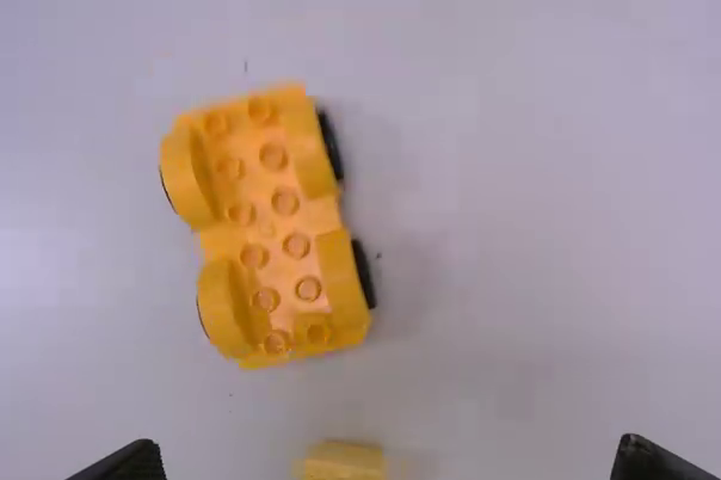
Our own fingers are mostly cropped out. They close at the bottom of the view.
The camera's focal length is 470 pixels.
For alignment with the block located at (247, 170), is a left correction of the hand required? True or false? True
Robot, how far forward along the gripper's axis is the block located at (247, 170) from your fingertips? 9.2 cm
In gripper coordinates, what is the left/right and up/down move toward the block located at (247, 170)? Left 4.8 cm; up 4.0 cm
